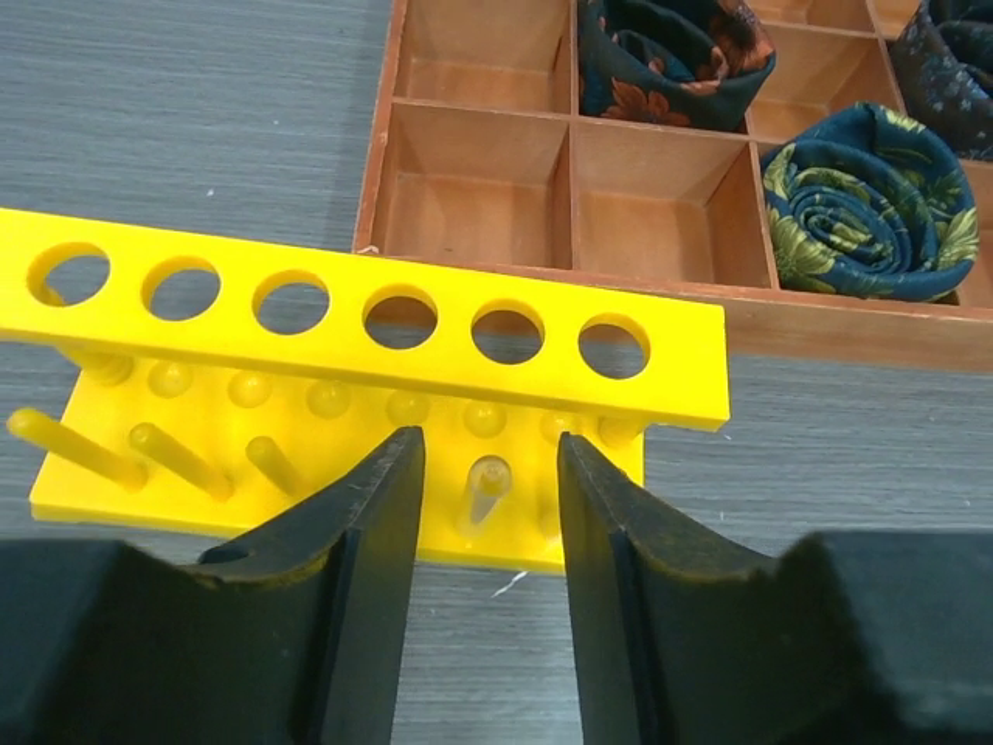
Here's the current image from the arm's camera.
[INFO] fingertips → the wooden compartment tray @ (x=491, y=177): 8 inches.
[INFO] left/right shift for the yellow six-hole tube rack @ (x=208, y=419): 4 inches to the left.
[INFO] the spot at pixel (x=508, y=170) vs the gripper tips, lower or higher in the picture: Higher.
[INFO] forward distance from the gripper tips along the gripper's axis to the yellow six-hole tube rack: 2 inches.
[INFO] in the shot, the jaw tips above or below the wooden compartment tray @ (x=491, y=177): Below.
